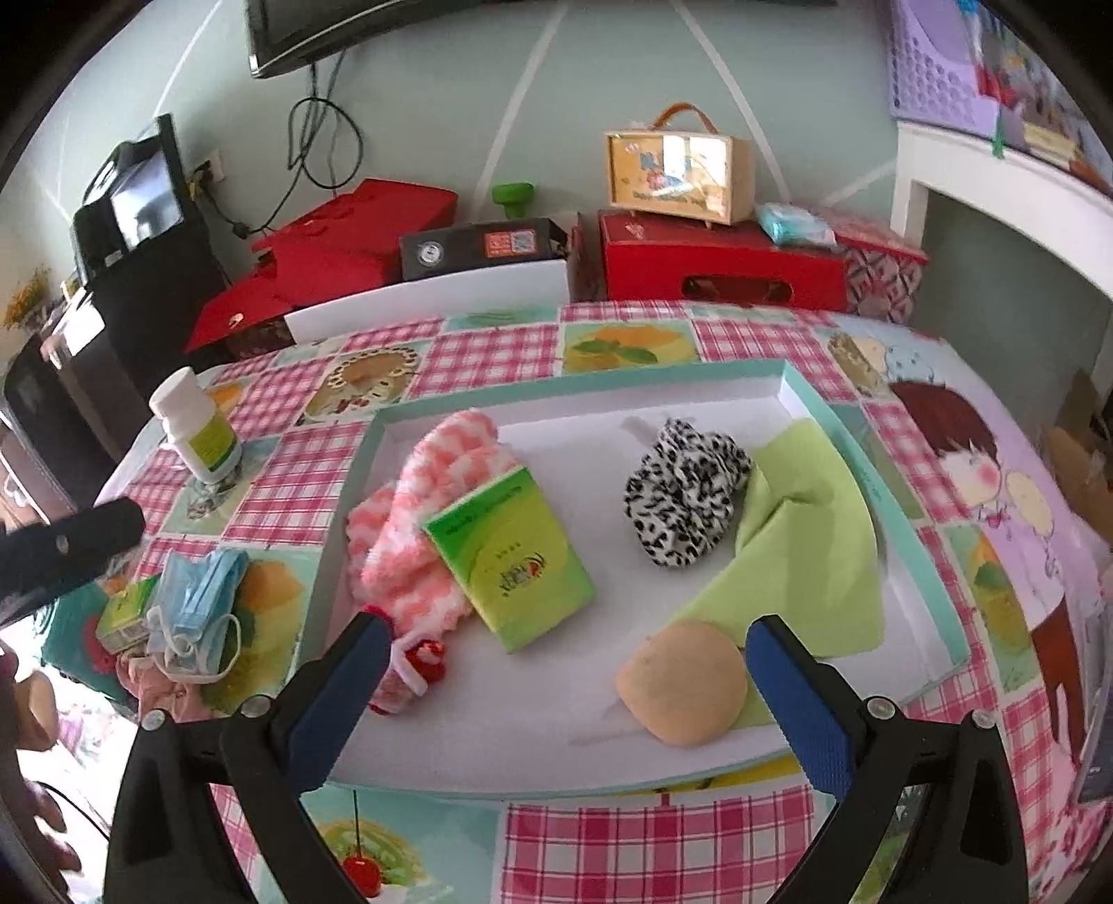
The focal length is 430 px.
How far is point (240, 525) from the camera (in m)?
0.254
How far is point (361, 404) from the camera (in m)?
0.335
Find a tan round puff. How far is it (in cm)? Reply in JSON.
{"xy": [681, 685], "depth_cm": 14.2}
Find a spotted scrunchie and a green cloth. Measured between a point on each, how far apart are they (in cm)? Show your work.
Spotted scrunchie: at (684, 508), depth ≈ 19.3 cm
Green cloth: at (806, 550), depth ≈ 18.1 cm
Difference in the image plane ≈ 6.4 cm
Depth difference = 19.3 - 18.1 = 1.2 cm
Distance = √(difference in the image plane² + depth difference²) = √(6.4² + 1.2²) = 6.5 cm
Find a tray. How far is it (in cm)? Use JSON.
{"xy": [858, 455], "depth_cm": 20.1}
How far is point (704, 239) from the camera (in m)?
0.454
